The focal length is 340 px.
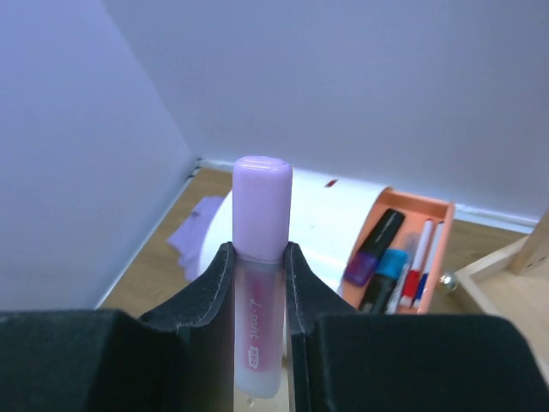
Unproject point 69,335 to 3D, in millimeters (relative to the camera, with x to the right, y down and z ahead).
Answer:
(-20, 13, 33)

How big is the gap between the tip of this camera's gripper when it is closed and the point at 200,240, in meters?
0.526

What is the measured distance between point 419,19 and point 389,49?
0.171 ft

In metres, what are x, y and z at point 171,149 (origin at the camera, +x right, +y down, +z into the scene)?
(-0.252, -0.139, 0.807)

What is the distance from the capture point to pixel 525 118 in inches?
17.53

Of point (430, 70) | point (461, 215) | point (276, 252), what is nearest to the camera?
point (276, 252)

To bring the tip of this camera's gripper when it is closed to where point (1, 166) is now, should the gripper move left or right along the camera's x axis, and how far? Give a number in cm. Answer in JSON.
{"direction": "left", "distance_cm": 41.5}

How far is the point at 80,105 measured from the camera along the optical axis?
1.951 ft

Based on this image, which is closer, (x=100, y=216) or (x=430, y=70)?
(x=430, y=70)

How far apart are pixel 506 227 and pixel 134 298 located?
68.7 cm

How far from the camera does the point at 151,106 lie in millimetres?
728

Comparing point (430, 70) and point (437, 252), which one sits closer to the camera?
point (437, 252)

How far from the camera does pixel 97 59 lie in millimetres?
604

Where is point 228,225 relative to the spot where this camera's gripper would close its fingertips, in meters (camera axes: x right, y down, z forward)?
(-0.048, 0.000, 0.228)

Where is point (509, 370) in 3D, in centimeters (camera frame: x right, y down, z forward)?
(2.2, 1.6, 3.2)

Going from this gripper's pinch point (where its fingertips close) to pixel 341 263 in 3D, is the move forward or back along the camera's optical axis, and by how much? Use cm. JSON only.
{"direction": "forward", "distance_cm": 16.3}

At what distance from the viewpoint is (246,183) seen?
124mm

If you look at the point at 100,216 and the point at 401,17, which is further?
the point at 100,216

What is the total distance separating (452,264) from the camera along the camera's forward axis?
54.1 centimetres

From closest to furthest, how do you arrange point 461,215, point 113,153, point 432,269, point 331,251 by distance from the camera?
point 331,251 < point 432,269 < point 461,215 < point 113,153

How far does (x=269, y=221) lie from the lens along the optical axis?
5.04 inches

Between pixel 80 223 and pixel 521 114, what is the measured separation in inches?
29.38

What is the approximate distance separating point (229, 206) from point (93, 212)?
1.344 feet

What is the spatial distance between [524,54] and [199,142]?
647 millimetres

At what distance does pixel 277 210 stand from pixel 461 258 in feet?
1.704

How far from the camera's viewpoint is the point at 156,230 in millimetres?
742

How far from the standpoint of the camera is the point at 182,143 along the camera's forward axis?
834mm
